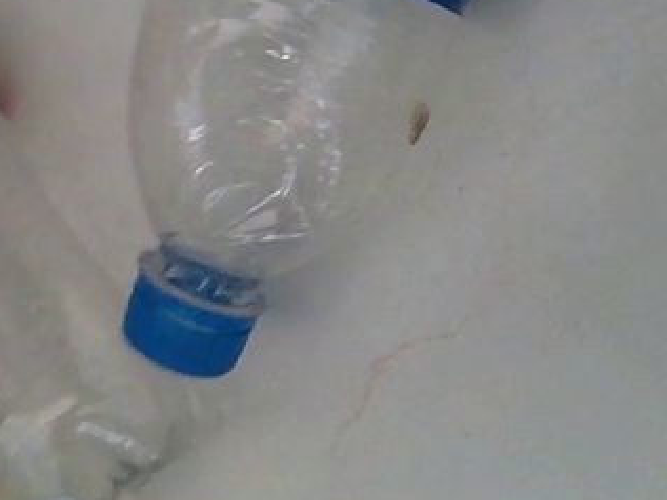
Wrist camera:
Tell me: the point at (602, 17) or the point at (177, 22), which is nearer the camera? The point at (177, 22).
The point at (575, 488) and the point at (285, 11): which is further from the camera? The point at (575, 488).
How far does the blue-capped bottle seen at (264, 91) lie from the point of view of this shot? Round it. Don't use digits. Sixteen centimetres.
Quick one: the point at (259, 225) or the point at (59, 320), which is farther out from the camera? The point at (59, 320).
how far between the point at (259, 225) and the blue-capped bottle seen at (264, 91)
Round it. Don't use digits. Three centimetres.
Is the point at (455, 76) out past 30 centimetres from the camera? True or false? False.
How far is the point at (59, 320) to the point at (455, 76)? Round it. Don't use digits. Eleven centimetres.
